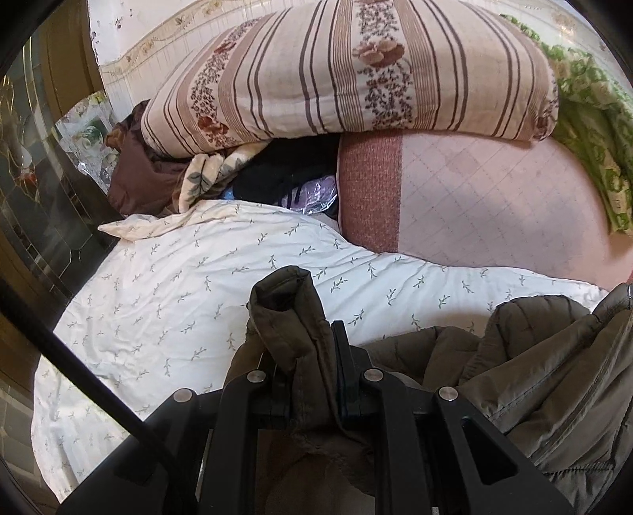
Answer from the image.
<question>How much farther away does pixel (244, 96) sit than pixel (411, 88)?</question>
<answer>About 6.3 centimeters.</answer>
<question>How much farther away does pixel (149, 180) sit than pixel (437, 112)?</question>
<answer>About 12.5 centimeters.</answer>
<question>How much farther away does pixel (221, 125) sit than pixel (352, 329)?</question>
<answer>About 5.1 centimeters.</answer>
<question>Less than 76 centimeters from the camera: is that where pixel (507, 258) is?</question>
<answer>yes</answer>
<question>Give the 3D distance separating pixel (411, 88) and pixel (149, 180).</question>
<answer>Around 46.6 centimeters, point to point.</answer>
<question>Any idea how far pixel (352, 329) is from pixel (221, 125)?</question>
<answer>roughly 37.7 centimeters</answer>
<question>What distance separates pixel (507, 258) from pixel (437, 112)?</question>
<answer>roughly 25.3 centimeters</answer>
